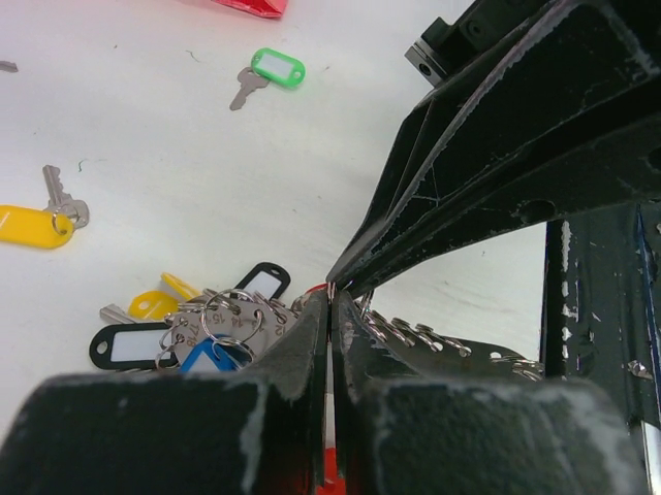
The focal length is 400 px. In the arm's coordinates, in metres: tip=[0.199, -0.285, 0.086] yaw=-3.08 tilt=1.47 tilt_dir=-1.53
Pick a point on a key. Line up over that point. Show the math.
Key: at (60, 201)
Going straight down, the gripper lands at: (330, 298)
Offset right in the picture: about -0.150 m
Offset up in the picture: about 0.086 m
Picture right, in the arm's axes = (cos(yaw), sin(yaw)) = (cos(-3.08), sin(-3.08)) = (-0.998, -0.062)
Picture up, in the arm's axes = (-sin(yaw), cos(yaw)) = (0.062, -0.998)
Move = offset right * picture right + offset up * picture up = -0.150 * (-0.998, -0.062) + 0.086 * (0.062, -0.998) = (0.155, -0.077) m
Target = tip + move = (0.199, -0.285) + (0.155, -0.077) = (0.354, -0.362) m
Distance to move = sqrt(0.155^2 + (-0.077)^2) = 0.173 m
Already lined up (within 0.02 m)? 0.173 >= 0.02, so no
